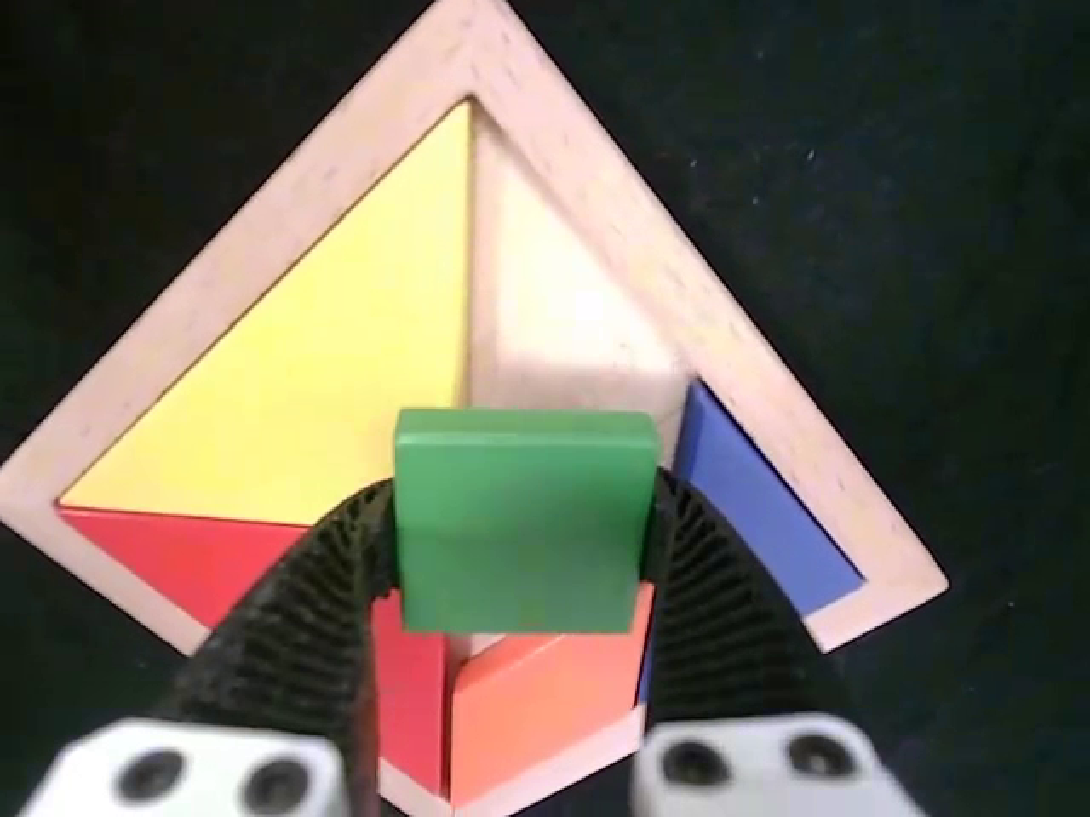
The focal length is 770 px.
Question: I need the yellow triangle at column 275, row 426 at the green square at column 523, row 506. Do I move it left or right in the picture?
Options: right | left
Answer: right

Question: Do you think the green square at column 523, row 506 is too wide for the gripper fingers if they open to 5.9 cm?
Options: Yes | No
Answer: No

